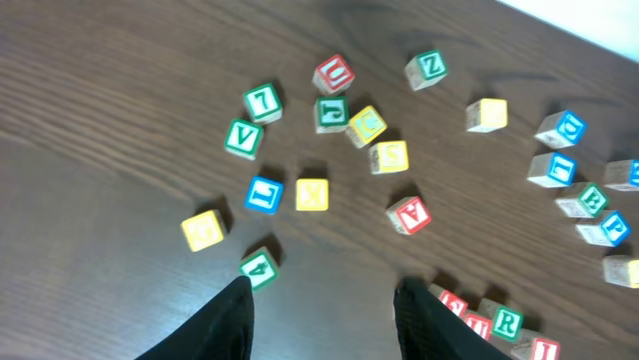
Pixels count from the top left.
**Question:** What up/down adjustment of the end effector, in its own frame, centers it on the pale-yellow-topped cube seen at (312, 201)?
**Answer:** down 8.6 cm

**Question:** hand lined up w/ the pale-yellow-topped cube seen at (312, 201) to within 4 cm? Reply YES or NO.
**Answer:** NO

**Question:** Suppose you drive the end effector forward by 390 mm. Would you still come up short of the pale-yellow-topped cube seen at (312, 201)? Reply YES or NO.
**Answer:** NO

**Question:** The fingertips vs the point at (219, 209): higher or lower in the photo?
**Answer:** lower

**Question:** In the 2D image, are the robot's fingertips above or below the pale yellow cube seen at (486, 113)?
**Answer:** below

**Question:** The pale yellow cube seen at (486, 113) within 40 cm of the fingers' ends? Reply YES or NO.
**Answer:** YES

